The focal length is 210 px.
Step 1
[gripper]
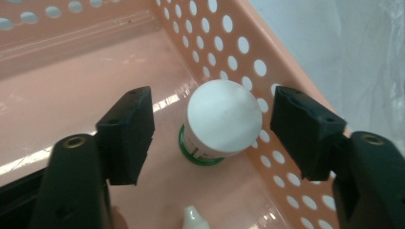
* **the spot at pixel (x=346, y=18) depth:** 22.9 cm
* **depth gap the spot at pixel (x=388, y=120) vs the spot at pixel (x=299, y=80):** 10.7 cm
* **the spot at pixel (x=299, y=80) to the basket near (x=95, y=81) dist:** 14.0 cm
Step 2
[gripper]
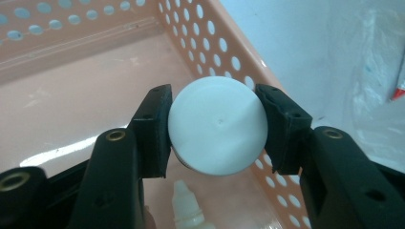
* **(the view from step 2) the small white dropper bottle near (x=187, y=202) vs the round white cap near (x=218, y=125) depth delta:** 4.6 cm
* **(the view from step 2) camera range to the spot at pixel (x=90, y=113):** 17.1 cm
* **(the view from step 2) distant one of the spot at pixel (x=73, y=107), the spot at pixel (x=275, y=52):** The spot at pixel (x=275, y=52)
